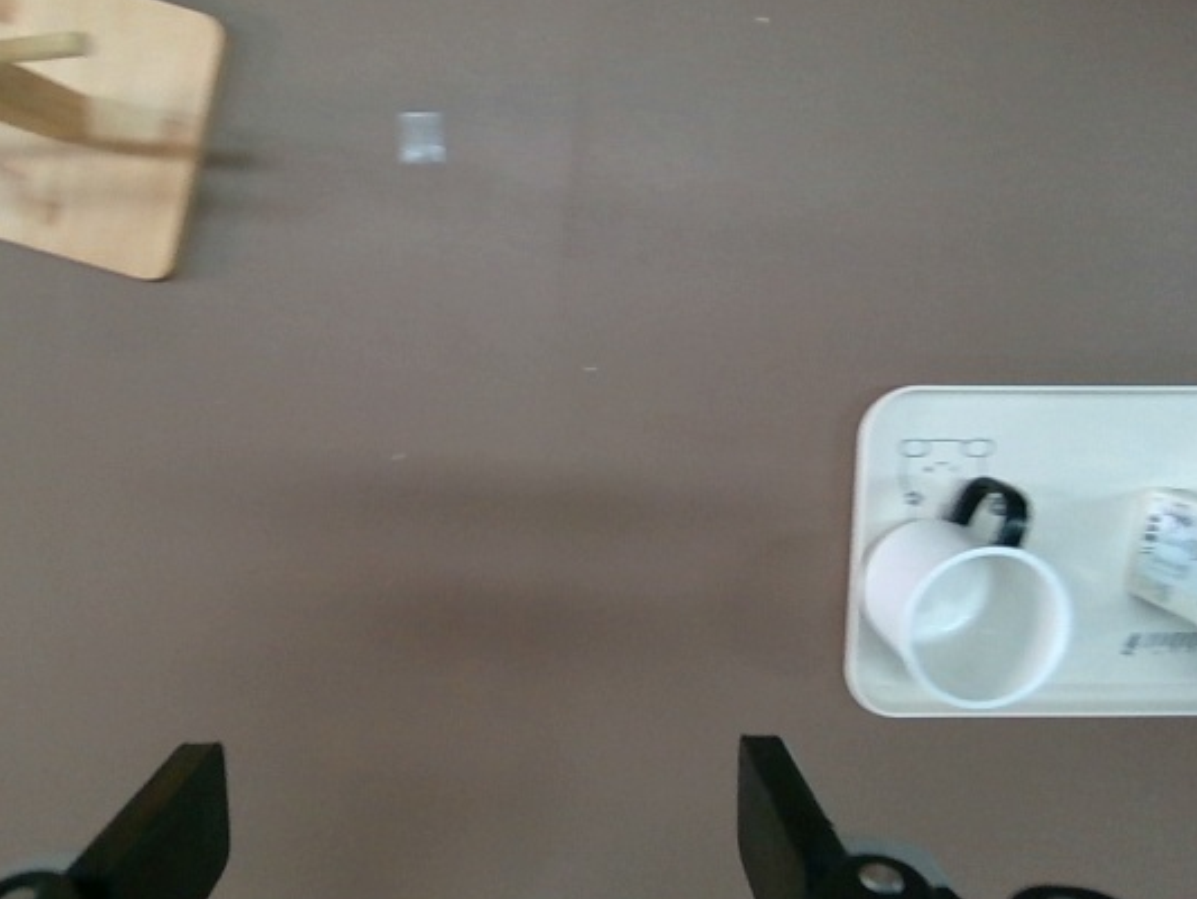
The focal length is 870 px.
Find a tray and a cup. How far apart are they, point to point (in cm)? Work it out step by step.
Tray: pixel (1086, 449), depth: about 55.2 cm
Cup: pixel (976, 613), depth: about 56.9 cm
Gap across the image: about 12.5 cm
Depth gap = 56.9 - 55.2 = 1.7 cm
Straight-line distance = sqrt(gap across the image^2 + depth gap^2) = sqrt(12.5^2 + 1.7^2) = 12.6 cm
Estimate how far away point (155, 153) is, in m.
0.518
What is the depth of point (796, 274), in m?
0.537
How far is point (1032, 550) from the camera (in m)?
0.562
